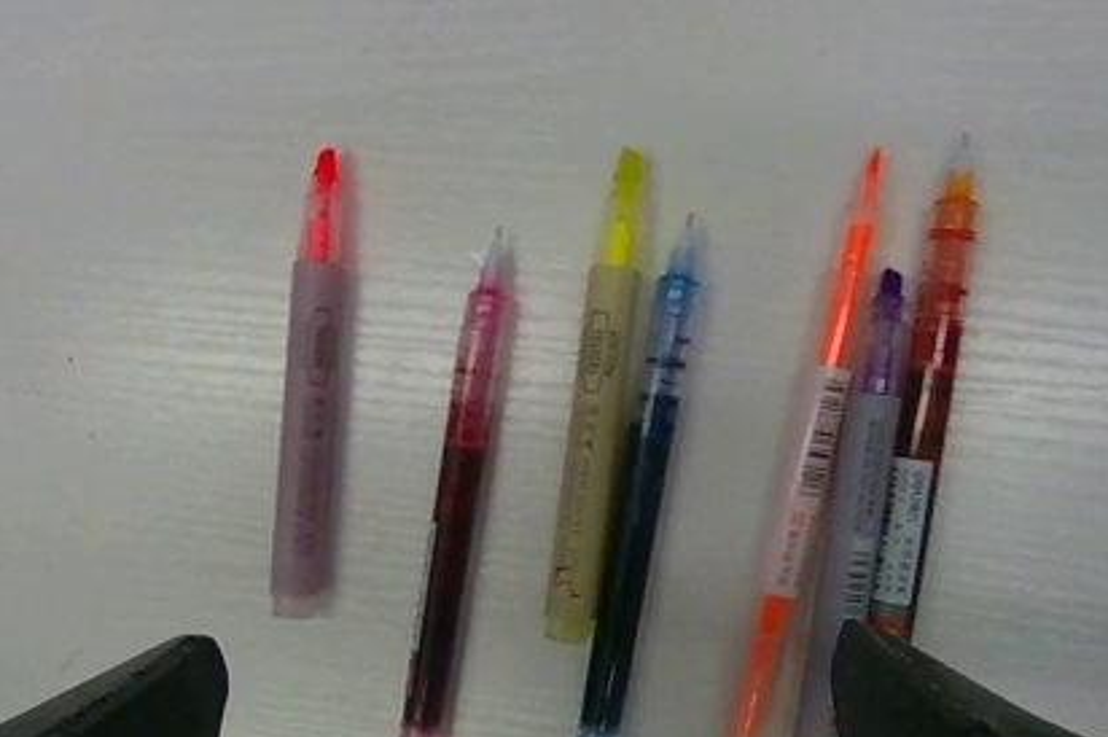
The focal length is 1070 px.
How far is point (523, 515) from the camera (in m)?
0.237
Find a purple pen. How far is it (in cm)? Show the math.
Location: (302, 555)
Edges: (300, 614), (323, 152)
Size in pixels = √((323 - 300)² + (614 - 152)²) = 463 px
Real size ≈ 10.5 cm
Depth = focal length × real size / size in pixels = 1070 × 10.5 / 463 = 24.3 cm
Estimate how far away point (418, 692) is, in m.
0.241
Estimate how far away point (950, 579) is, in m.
0.220
